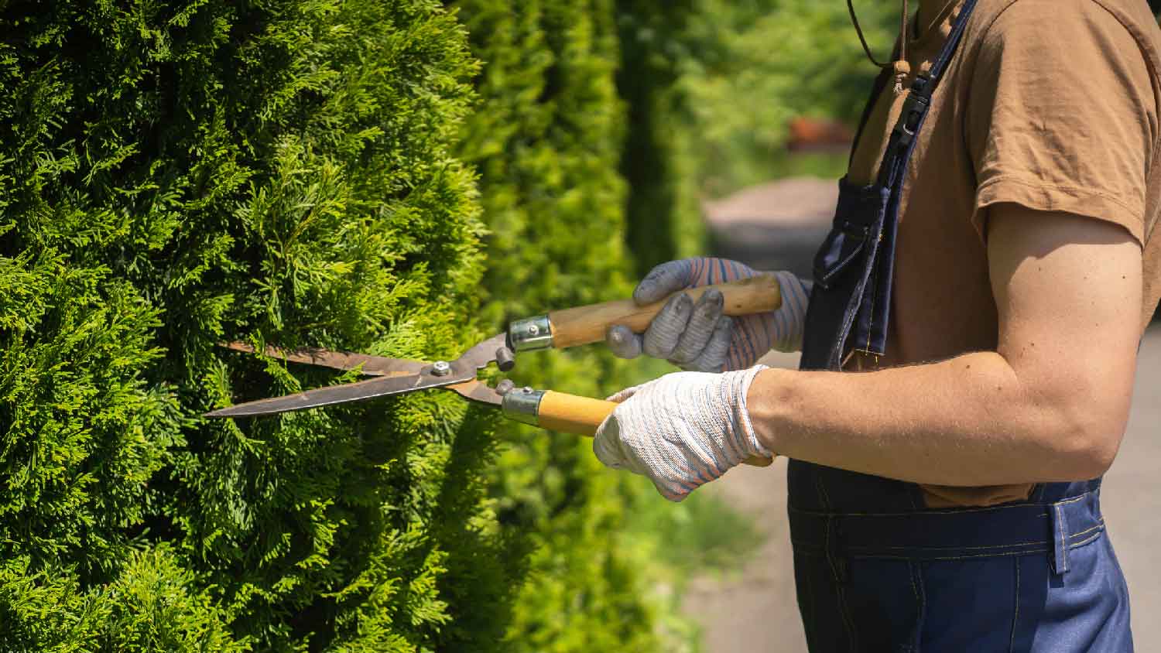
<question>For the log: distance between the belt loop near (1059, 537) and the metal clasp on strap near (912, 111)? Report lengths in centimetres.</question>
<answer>34.5 cm</answer>
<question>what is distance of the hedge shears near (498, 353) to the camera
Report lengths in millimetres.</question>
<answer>1404 mm</answer>
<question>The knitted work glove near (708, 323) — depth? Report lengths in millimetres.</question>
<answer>1431 mm</answer>
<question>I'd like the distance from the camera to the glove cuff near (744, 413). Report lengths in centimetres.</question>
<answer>115.3 cm</answer>
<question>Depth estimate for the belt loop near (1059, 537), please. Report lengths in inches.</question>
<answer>46.5 in</answer>
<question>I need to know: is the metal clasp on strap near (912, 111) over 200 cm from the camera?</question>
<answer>No</answer>
